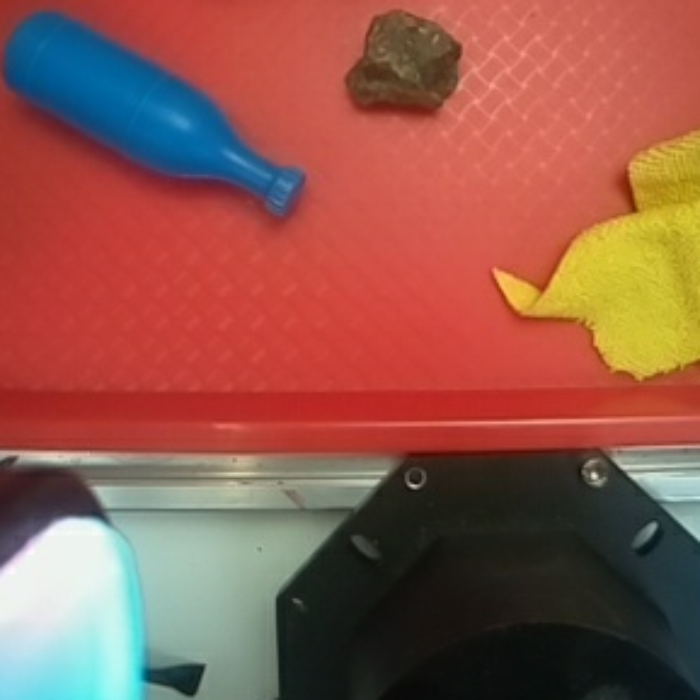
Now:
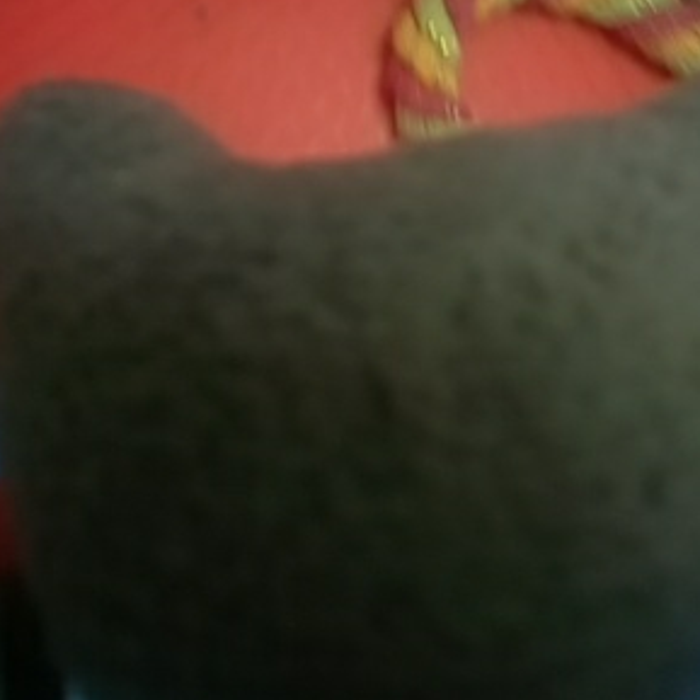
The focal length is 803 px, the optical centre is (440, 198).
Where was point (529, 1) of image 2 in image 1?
out of view
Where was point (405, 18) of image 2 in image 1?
out of view
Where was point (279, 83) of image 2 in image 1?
out of view
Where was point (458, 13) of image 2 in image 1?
out of view
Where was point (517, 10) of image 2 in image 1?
out of view
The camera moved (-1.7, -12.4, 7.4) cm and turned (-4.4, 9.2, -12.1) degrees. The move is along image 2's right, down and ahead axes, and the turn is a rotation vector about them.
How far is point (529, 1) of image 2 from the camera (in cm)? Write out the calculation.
Match in image 1: out of view, so can't triangulate
Depth by eye ~ 20.7 cm
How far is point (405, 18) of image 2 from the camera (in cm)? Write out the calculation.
Match in image 1: out of view, so can't triangulate
Depth by eye ~ 19.8 cm
